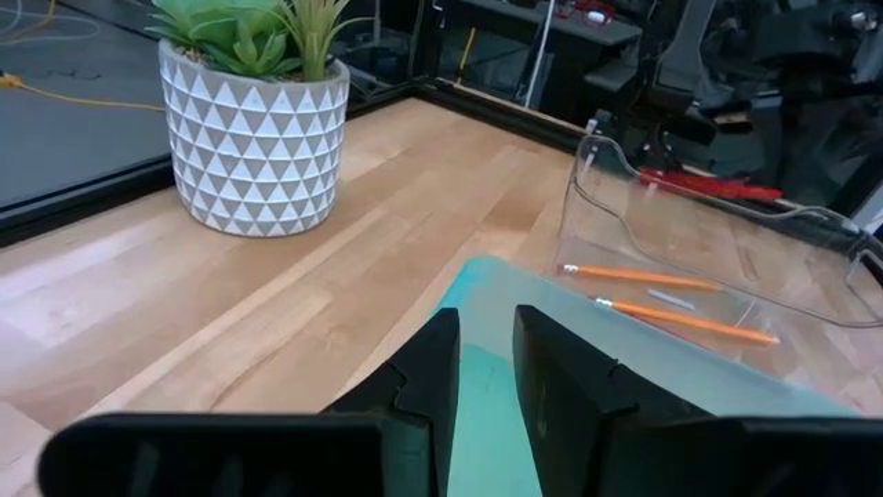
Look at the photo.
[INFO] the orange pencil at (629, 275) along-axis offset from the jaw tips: 30.3 centimetres.
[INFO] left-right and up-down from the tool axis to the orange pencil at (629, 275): Right by 16.8 centimetres and down by 11.3 centimetres.
